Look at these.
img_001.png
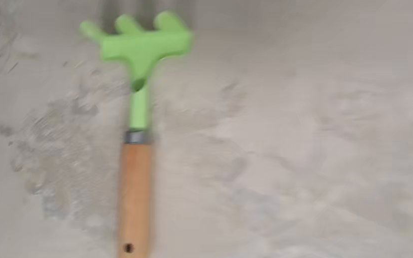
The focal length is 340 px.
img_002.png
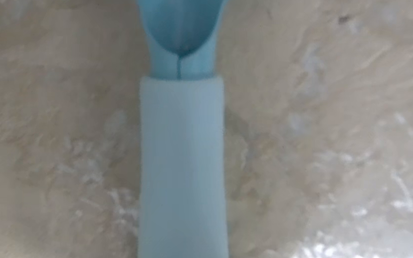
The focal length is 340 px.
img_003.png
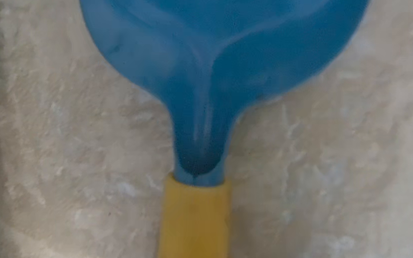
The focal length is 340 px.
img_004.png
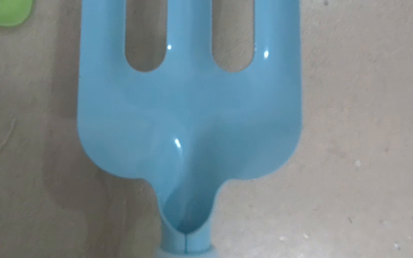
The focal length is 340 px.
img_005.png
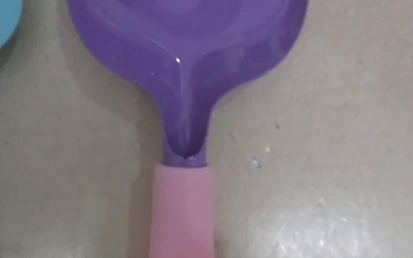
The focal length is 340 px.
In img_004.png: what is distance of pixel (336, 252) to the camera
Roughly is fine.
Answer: 5 inches
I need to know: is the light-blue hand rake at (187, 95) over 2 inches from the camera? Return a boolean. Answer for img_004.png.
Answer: true
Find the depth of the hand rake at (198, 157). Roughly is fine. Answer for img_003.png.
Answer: 3 inches
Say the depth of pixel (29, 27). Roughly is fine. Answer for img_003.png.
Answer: 4 inches
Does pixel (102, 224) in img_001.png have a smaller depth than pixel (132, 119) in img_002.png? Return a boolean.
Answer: false
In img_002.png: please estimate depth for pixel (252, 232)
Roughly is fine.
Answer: 4 inches
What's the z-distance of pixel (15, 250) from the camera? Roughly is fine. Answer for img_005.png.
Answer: 4 inches
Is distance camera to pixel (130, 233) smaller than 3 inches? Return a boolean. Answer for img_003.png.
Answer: false
